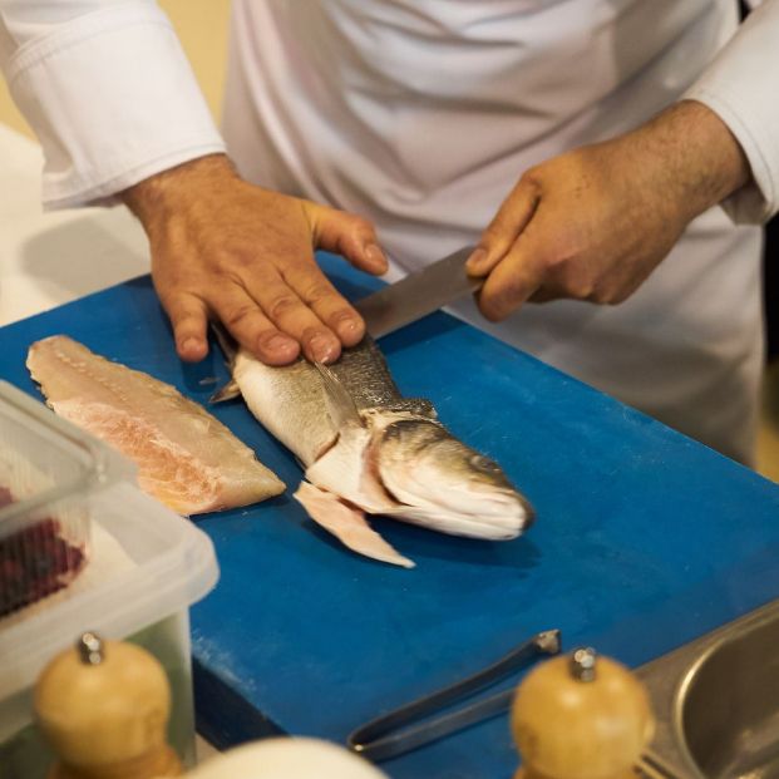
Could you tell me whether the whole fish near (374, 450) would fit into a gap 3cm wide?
Nope
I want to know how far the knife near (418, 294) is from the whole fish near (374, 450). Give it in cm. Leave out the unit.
17.4
